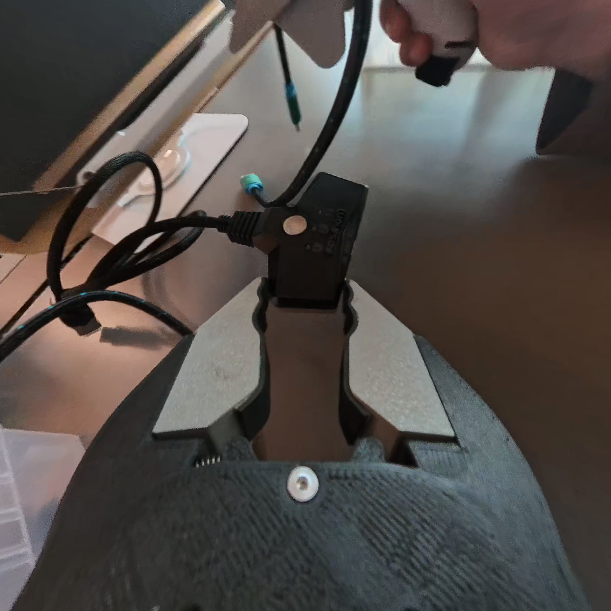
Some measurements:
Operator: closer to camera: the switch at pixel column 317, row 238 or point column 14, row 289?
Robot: The switch at pixel column 317, row 238.
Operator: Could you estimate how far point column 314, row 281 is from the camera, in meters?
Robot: 0.140 m.
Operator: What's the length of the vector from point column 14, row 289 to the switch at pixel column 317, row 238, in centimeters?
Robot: 44.5 cm.
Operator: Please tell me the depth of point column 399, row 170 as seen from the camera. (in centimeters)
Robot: 21.7 cm.
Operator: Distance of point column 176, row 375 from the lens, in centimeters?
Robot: 7.7 cm.
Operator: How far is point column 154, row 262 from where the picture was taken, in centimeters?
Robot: 23.0 cm.
